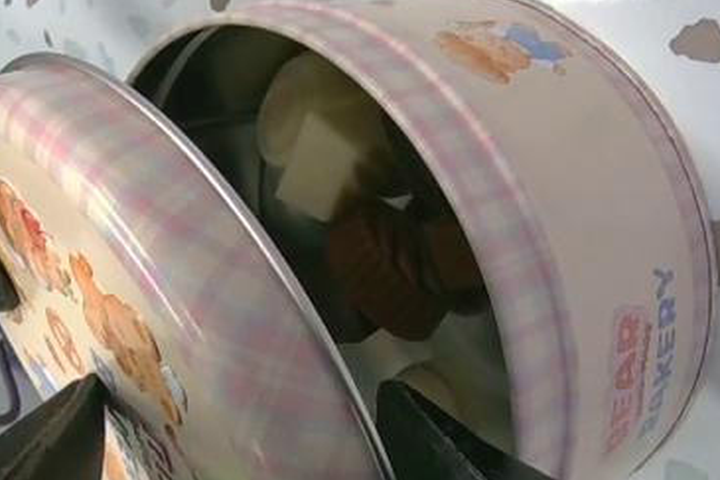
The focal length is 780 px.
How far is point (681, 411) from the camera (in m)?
0.157
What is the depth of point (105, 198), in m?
0.101
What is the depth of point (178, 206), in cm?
10.0
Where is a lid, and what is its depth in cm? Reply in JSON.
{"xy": [245, 471], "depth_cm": 9.7}
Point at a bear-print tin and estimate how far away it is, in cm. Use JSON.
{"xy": [561, 164], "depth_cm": 12.7}
